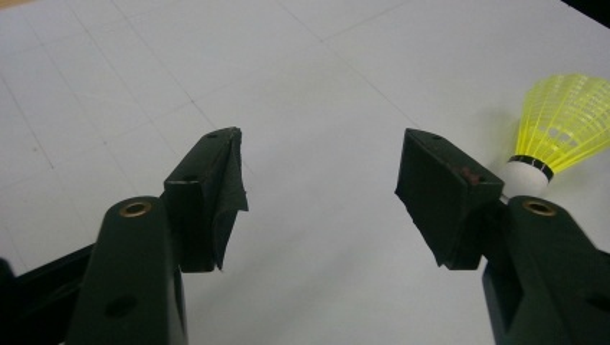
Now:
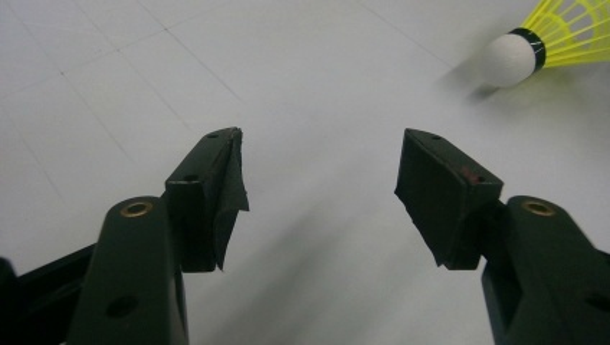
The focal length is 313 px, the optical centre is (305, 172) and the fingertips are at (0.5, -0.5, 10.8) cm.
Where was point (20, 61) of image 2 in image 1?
[71, 130]
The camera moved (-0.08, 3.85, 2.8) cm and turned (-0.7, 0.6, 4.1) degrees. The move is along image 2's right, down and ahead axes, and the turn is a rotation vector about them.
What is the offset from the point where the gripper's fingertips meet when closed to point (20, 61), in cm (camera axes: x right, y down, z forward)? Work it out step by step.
Match in image 1: (71, 130)
Lens distortion: small
With the camera's turn undone = (71, 130) rotated by (0.7, -0.6, -4.1) degrees = (63, 143)
Shift in y = 143 - 61 = 82 px
Pixels from centre = 143 - 172 = -29 px
Depth = (focal length * move down - pixels from centre * move ahead) / shift = (313 * 3.85 - (-29) * 2.8) / 82 = (1205.05 - (-81.2)) / 82 = 1286.25 / 82 = 15.7 cm
Right of the camera ~ -14.4 cm
Down from the camera ~ -5.7 cm
From the fingertips = (right, down, depth) - fingertips = (-14.4, -5.7, 15.7) - (0.5, -0.5, 10.8) = (-14.9, -5.2, 4.9) cm
Would the fingertips close on that exact spot? no
